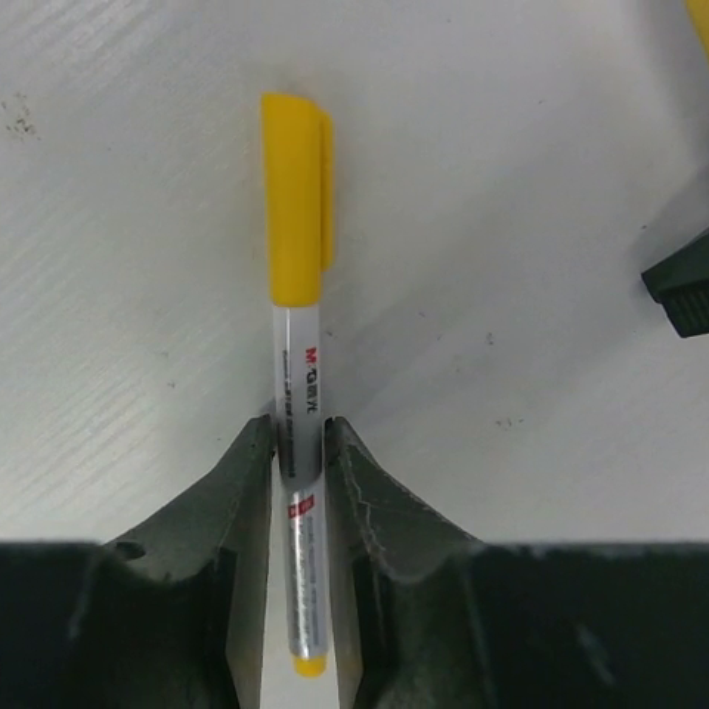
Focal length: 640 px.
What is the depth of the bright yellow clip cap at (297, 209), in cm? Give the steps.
Physical size ≈ 4.1 cm
Edges: (296, 96), (299, 306)
Size in pixels = √((299 − 296)² + (306 − 96)²) = 210 px
Depth = focal length × physical size ÷ size in pixels = 640 × 4.1 ÷ 210 = 12.5 cm
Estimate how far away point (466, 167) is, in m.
0.137
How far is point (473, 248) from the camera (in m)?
0.143
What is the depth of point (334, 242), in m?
0.139
